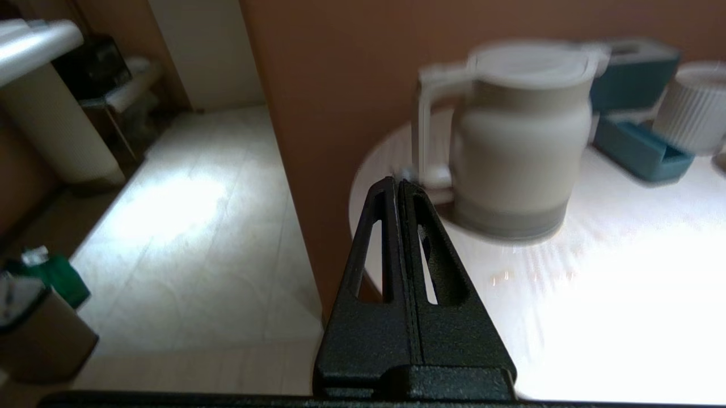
| camera depth of the kettle handle | 0.348 m |
| range to the white kettle | 0.322 m |
| the white kettle - width | 0.169 m |
